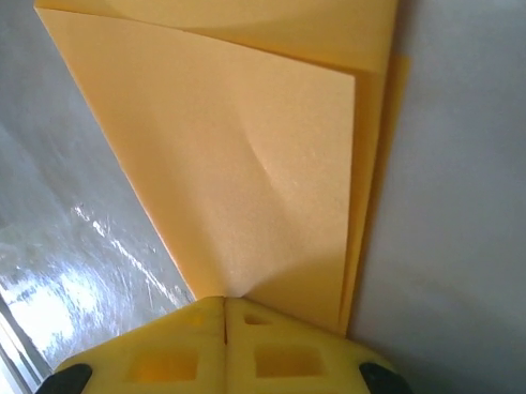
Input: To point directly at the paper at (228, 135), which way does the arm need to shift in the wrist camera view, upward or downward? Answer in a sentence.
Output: In image space, the end effector points at the paper at (228, 135) after moving up.
